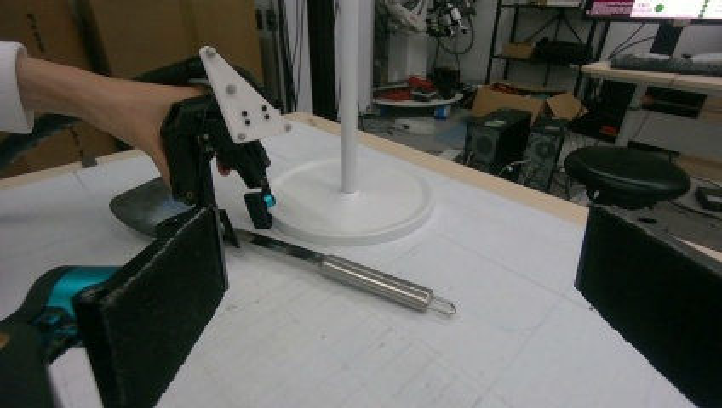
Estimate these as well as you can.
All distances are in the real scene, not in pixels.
line length the point at [366, 116] to the point at [428, 211]: 2.72 metres
depth of the point at [710, 209]: 1.73 metres
the point at [508, 177] depth from viewpoint: 1.85 metres
more distant of the point at [428, 211] / the point at [366, 116]: the point at [366, 116]
measured depth of the point at [193, 352]: 0.26 metres
the point at [661, 99] range from camera: 1.71 metres
the point at [516, 53] distance to camera: 3.07 metres
the point at [508, 177] ↔ the point at [710, 209] distance: 0.93 metres
